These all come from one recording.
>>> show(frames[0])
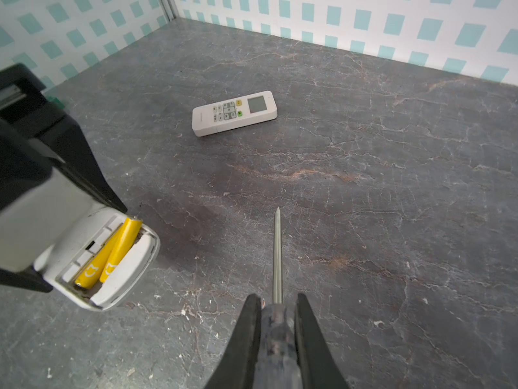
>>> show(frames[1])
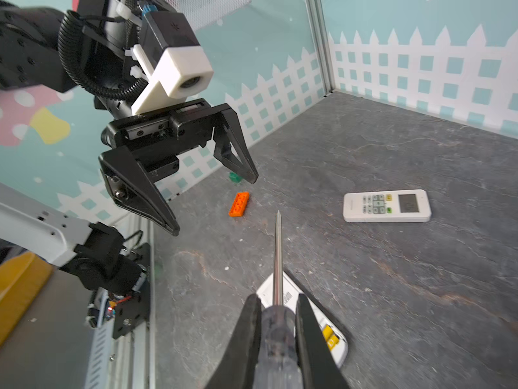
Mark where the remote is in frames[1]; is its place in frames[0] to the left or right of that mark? left
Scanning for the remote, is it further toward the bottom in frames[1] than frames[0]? yes
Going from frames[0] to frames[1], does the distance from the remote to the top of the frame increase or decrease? increase
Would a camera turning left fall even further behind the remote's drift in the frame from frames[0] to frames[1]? yes
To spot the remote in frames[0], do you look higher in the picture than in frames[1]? yes
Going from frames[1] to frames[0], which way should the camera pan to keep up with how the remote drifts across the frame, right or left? left
